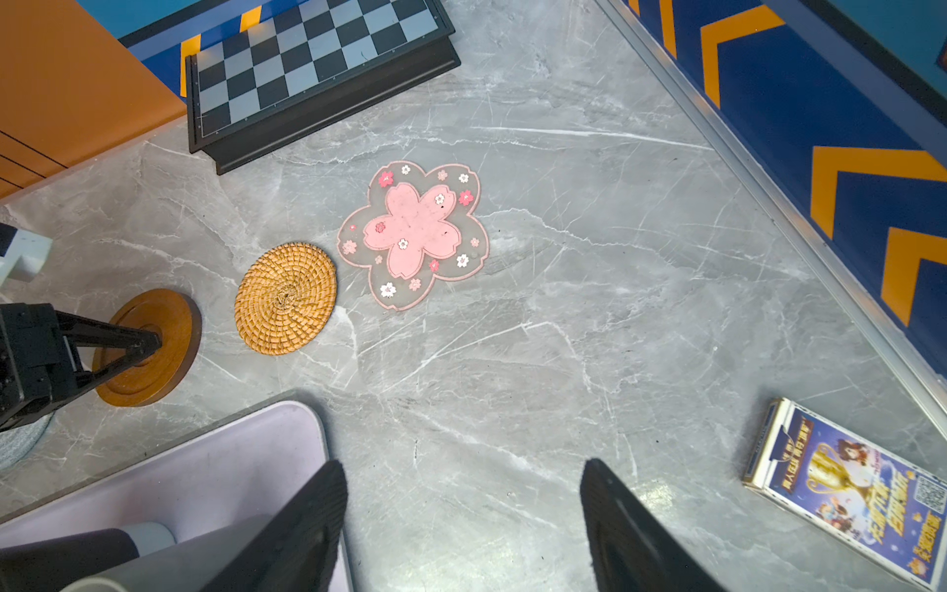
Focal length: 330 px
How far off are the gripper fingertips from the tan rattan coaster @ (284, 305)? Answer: 28.8 cm
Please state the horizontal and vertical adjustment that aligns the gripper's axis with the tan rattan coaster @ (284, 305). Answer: 16.9 cm to the left / 7.3 cm down
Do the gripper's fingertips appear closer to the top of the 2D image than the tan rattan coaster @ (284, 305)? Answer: Nope
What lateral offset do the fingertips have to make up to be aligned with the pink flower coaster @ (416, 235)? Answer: 4.2 cm to the left
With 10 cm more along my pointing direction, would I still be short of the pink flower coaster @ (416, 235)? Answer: Yep
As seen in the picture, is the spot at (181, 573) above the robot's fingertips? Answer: Nope
